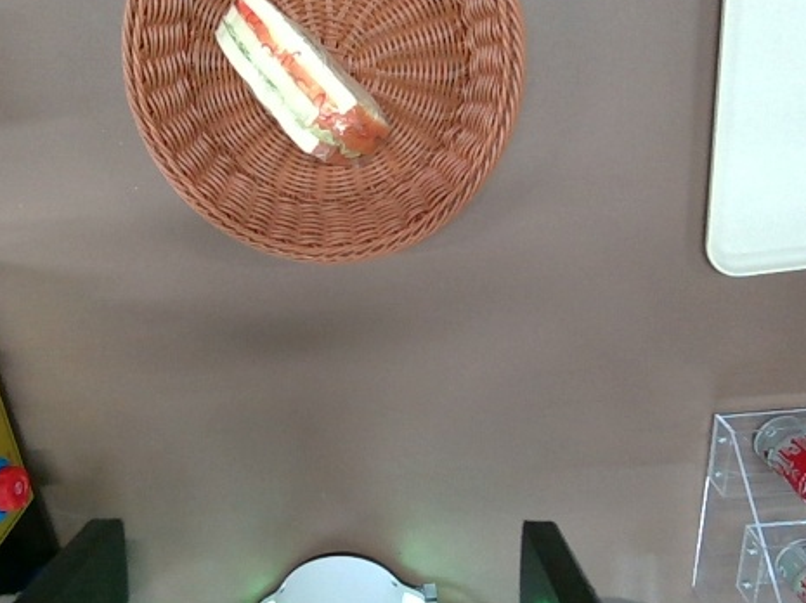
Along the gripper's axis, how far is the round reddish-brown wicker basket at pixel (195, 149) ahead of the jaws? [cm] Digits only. 39.7
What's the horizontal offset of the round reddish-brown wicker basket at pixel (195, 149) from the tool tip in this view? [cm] left 13.2
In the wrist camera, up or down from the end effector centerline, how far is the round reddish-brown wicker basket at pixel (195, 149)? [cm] up 12.1
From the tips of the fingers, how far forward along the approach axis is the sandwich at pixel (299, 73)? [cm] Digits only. 31.6
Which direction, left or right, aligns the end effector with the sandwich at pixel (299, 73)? left
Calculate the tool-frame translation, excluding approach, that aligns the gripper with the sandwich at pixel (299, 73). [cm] left 4.0 / up 16.4
